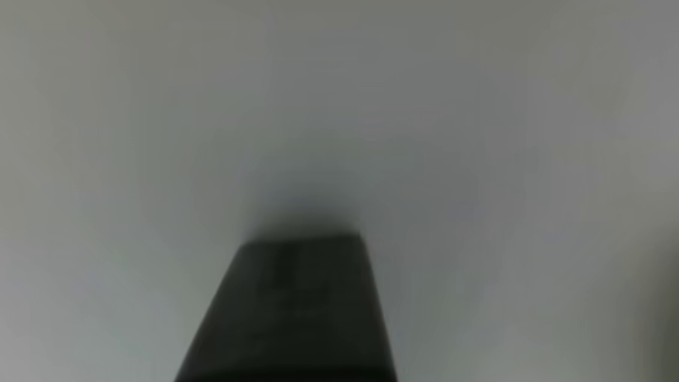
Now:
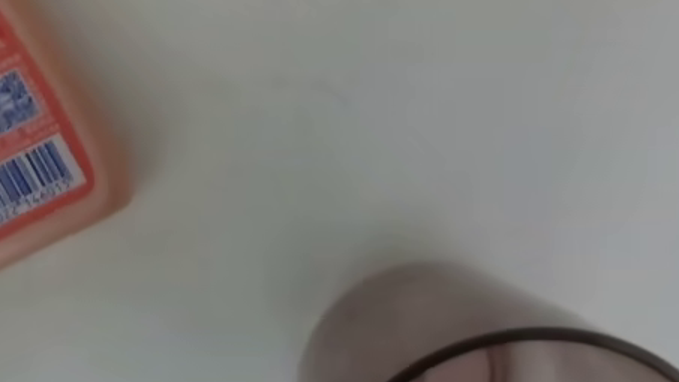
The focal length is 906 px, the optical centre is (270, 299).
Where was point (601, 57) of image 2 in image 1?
out of view
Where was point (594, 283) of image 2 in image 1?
out of view
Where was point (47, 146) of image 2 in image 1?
out of view
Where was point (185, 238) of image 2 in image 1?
out of view
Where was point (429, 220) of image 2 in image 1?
out of view
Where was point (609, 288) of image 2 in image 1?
out of view
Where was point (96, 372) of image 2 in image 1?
out of view
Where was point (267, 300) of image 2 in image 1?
out of view
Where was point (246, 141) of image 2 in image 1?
out of view
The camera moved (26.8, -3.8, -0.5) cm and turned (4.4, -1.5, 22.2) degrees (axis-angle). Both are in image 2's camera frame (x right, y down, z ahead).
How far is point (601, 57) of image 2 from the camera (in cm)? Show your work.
Same point in image 1: out of view, so can't triangulate
Depth by eye ≈ 21.3 cm
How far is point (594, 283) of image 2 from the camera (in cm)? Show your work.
Same point in image 1: out of view, so can't triangulate
Depth by eye ≈ 22.4 cm
